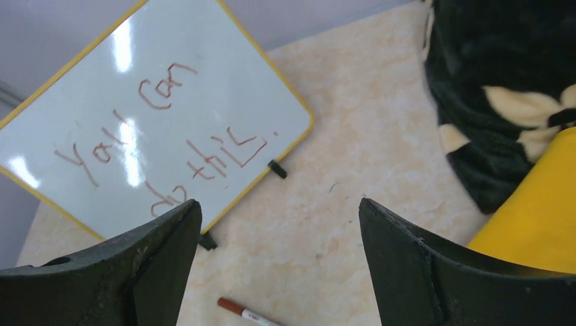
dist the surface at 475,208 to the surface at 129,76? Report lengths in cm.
46.6
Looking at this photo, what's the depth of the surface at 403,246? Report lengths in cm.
9.6
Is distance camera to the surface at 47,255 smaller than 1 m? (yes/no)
Yes
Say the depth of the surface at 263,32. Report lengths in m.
0.606
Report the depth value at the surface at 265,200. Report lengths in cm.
46.4
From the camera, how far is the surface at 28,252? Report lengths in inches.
24.1
